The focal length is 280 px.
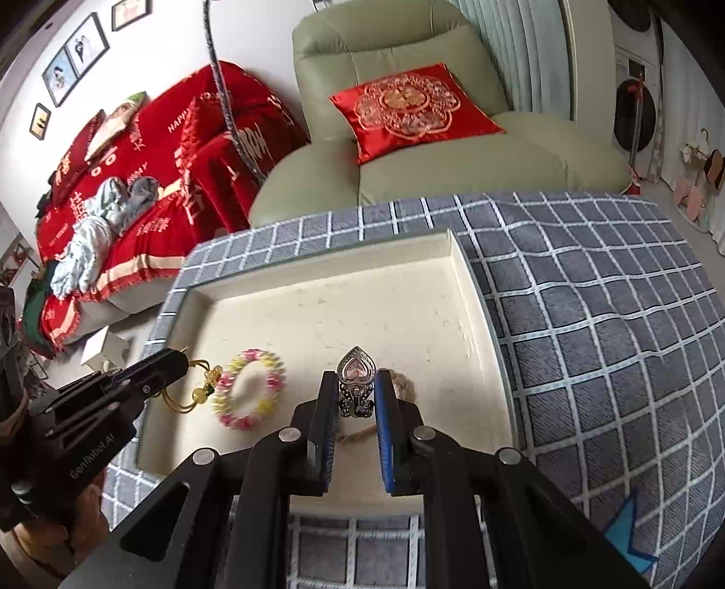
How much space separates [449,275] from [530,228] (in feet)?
0.378

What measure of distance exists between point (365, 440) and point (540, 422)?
0.398 feet

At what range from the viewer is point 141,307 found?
1070mm

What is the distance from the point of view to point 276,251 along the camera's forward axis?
33.9 centimetres

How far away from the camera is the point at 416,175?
560mm

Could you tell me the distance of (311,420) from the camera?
0.081 metres

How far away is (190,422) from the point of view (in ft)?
0.673

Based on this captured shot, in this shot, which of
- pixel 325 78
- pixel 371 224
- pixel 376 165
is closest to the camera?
pixel 371 224

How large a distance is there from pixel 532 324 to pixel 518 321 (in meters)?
0.012

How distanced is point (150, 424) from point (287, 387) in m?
0.146

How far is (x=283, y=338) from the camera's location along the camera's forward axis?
0.793 ft

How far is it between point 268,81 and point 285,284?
1408 millimetres

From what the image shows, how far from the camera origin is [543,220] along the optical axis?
0.262 metres

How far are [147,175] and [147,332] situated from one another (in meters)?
0.866

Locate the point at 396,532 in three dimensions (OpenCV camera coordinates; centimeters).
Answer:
(2.2, 14.5, 12.7)

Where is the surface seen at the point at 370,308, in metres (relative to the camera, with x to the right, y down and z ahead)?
(0.007, 0.012, 0.240)

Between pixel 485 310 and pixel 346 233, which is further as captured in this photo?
pixel 346 233

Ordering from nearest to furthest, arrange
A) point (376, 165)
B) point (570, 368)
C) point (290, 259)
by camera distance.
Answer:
point (570, 368), point (290, 259), point (376, 165)

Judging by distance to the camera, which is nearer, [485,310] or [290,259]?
[485,310]

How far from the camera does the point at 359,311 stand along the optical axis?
241 millimetres

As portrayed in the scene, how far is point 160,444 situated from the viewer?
186mm

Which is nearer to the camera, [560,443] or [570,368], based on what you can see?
[560,443]

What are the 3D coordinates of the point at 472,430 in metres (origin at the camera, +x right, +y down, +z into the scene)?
(0.072, 0.087, 0.158)
